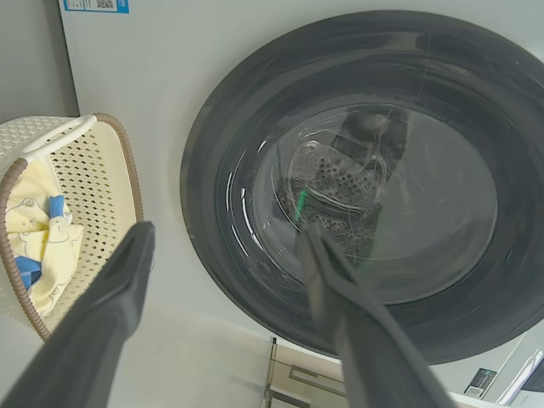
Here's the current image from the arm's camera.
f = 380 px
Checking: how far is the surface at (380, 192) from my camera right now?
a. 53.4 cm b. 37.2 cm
a
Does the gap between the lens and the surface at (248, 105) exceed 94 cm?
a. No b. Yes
a
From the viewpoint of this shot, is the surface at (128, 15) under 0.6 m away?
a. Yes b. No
a
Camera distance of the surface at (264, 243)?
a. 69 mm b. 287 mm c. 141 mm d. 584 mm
d
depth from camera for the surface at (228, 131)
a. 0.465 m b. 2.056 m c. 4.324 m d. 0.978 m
a
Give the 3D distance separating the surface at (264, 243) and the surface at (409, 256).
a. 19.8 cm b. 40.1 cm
a
